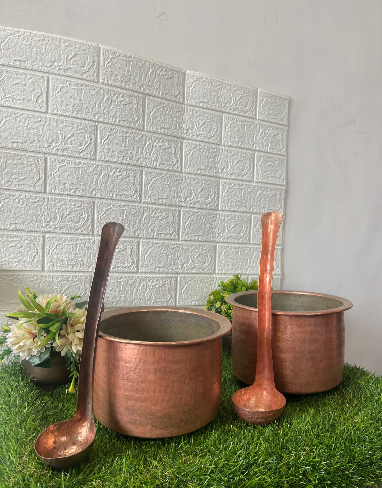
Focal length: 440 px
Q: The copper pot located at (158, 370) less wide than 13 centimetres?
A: Nope
